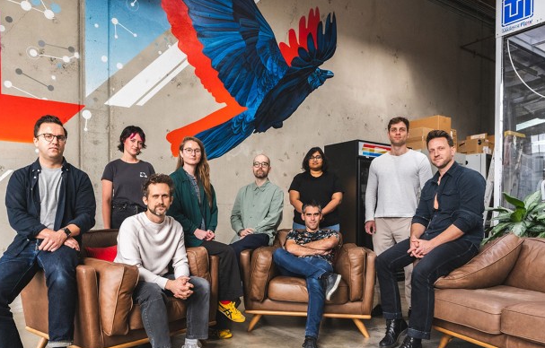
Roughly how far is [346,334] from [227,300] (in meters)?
0.89

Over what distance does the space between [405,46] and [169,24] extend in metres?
4.08

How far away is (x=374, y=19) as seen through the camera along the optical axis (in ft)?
21.8

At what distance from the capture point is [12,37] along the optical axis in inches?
144

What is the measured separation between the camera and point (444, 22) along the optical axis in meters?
7.85

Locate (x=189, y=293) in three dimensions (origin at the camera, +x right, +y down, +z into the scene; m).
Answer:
(-0.46, 0.66, 2.44)

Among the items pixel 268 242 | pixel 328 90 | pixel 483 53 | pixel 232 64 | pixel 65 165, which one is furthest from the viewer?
pixel 483 53

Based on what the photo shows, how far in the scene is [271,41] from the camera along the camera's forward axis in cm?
537

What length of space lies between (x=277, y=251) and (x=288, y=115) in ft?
8.79

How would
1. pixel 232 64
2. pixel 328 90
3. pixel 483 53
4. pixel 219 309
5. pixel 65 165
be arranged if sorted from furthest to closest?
1. pixel 483 53
2. pixel 328 90
3. pixel 232 64
4. pixel 219 309
5. pixel 65 165

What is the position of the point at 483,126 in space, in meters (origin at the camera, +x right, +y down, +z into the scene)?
(3.97, -0.89, 8.64)

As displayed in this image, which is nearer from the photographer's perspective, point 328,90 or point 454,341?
point 454,341

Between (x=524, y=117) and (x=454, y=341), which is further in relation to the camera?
(x=524, y=117)

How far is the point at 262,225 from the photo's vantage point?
3624mm

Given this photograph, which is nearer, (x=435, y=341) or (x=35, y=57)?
(x=435, y=341)

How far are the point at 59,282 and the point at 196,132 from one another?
276 cm

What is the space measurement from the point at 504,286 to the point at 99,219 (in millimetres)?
3307

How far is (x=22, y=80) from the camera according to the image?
368 cm

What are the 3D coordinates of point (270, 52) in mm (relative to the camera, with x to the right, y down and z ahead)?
(-26, -1462, 5362)

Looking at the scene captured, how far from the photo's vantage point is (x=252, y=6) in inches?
204

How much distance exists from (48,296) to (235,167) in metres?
3.01

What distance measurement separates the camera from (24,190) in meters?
2.35

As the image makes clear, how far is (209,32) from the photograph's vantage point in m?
4.84
